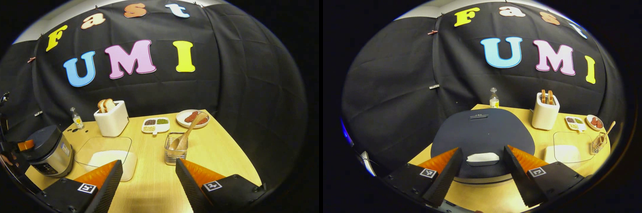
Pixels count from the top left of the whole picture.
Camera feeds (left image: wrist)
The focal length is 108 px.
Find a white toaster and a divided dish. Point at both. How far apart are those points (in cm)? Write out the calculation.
White toaster: at (111, 119), depth ≈ 54.5 cm
Divided dish: at (155, 124), depth ≈ 63.3 cm
Offset across the image ≈ 24.4 cm
Depth offset = 63.3 - 54.5 = 8.8 cm
Total distance = √(offset across the image² + depth offset²) = √(24.4² + 8.8²) = 25.9 cm
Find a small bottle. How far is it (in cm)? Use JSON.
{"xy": [76, 117], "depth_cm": 68.7}
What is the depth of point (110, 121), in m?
0.546
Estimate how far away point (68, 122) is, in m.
0.905
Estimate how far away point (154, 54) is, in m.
0.695
